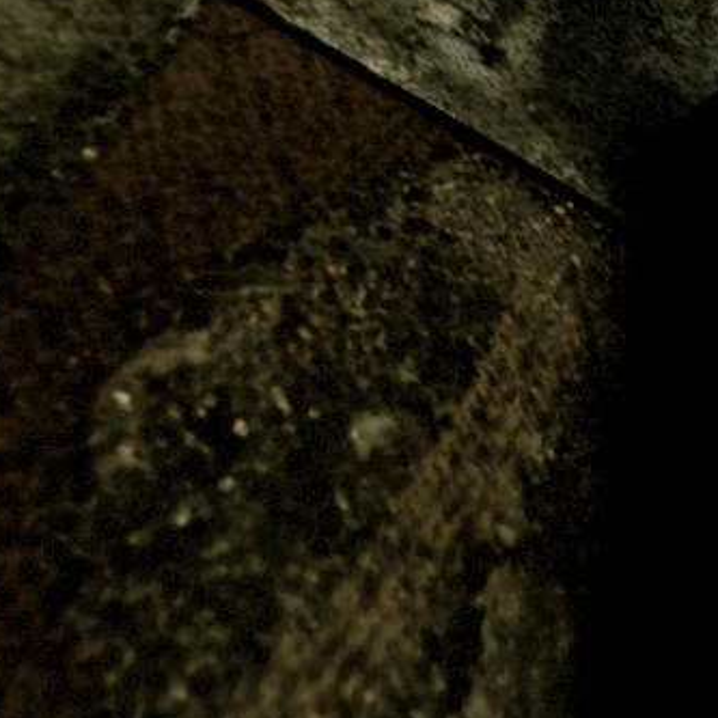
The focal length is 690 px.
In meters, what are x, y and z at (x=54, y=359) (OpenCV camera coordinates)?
(-0.75, 0.00, 1.69)

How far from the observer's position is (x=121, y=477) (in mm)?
1639

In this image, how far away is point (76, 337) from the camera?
1731 mm

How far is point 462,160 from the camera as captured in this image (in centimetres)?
259

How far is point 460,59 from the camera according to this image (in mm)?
2844

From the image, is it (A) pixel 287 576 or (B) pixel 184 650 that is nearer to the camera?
(B) pixel 184 650

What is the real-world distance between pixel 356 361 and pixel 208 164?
0.76 metres

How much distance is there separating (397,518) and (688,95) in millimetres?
2829

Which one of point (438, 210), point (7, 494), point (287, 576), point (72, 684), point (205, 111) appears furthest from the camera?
point (438, 210)

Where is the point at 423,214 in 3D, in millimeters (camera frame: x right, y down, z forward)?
(223, -503, 2393)

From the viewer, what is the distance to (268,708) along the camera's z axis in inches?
61.6

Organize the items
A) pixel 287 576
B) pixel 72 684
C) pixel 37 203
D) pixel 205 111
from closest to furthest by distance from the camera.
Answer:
1. pixel 72 684
2. pixel 287 576
3. pixel 37 203
4. pixel 205 111

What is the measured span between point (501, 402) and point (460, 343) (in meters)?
0.22

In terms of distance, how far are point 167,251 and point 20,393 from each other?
0.56 metres

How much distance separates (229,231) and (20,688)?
1.27 m

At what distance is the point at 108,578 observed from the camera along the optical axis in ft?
5.05

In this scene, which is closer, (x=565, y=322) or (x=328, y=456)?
(x=328, y=456)

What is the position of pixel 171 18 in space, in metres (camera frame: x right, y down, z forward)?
(-0.63, -1.15, 2.30)

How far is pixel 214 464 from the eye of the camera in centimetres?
174

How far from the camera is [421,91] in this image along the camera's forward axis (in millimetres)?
2661

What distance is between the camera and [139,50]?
2189mm

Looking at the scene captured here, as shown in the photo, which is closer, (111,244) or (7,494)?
(7,494)

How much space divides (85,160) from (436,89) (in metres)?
1.41
